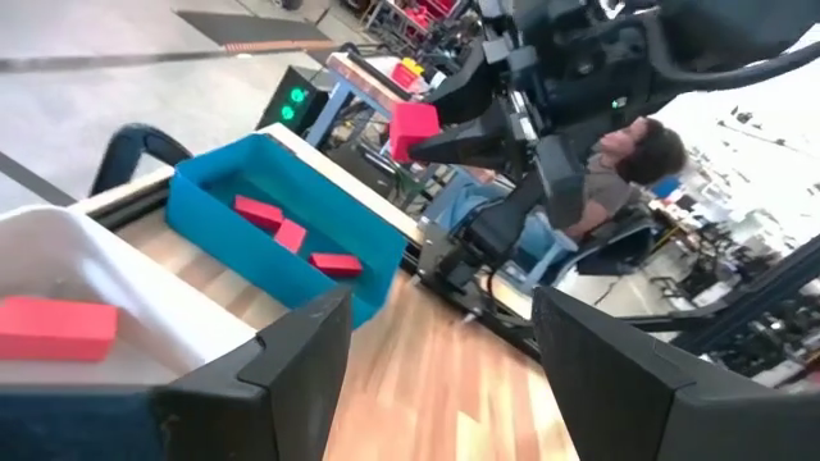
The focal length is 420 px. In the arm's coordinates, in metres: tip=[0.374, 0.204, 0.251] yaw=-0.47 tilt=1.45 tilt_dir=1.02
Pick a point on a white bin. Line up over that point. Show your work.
White bin: at (67, 261)
Spot straight below the gripper: below the picture
Gap right in the picture ≈ -0.165 m
Gap up in the picture ≈ 0.162 m
Picture right, in the arm's axes = (cos(yaw), sin(yaw)) = (cos(-0.47), sin(-0.47)) = (0.892, -0.453)
Picture up, in the arm's axes = (-sin(yaw), cos(yaw)) = (0.453, 0.892)
Move = gap right × picture right + gap up × picture up = -0.165 × (0.892, -0.453) + 0.162 × (0.453, 0.892) = (-0.074, 0.219) m
Goal = tip + move = (0.374, 0.204) + (-0.074, 0.219) = (0.300, 0.423) m
Length of the move = √((-0.074)² + 0.219²) = 0.231 m
Lined up before the move (within 0.02 m)? 0.231 ≥ 0.02, so no
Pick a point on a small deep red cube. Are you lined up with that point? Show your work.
Small deep red cube: at (258, 211)
Spot straight below the gripper: below the picture
Gap right in the picture ≈ -0.084 m
Gap up in the picture ≈ 0.373 m
Picture right, in the arm's axes = (cos(yaw), sin(yaw)) = (cos(-0.47), sin(-0.47)) = (0.892, -0.453)
Picture up, in the arm's axes = (-sin(yaw), cos(yaw)) = (0.453, 0.892)
Move = gap right × picture right + gap up × picture up = -0.084 × (0.892, -0.453) + 0.373 × (0.453, 0.892) = (0.094, 0.371) m
Goal = tip + move = (0.374, 0.204) + (0.094, 0.371) = (0.468, 0.575) m
Length of the move = √(0.094² + 0.371²) = 0.383 m
Lined up (within 0.02 m)? 0.383 ≥ 0.02, so no
